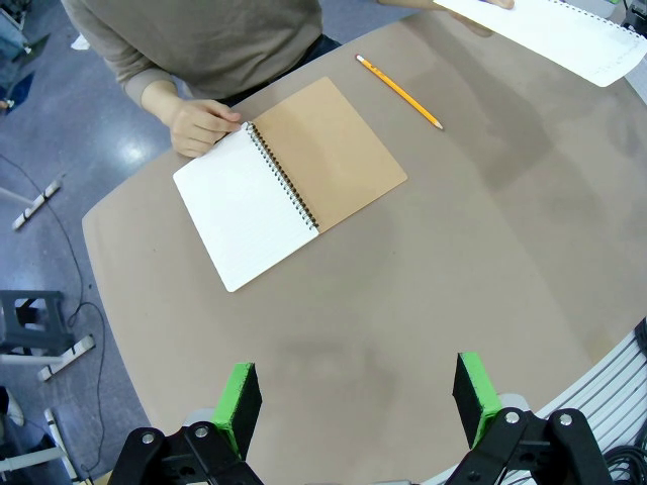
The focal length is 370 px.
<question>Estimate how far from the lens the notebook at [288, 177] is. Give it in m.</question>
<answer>Estimated at 0.489 m.</answer>
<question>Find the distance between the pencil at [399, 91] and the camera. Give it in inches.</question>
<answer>Roughly 18.9 in.</answer>
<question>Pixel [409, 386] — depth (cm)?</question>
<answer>41.0 cm from the camera.</answer>
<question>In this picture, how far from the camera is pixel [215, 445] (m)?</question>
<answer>About 0.089 m.</answer>
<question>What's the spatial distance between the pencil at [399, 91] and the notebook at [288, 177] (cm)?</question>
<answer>Best guess: 20.0 cm.</answer>
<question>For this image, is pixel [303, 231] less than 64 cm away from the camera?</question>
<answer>yes</answer>
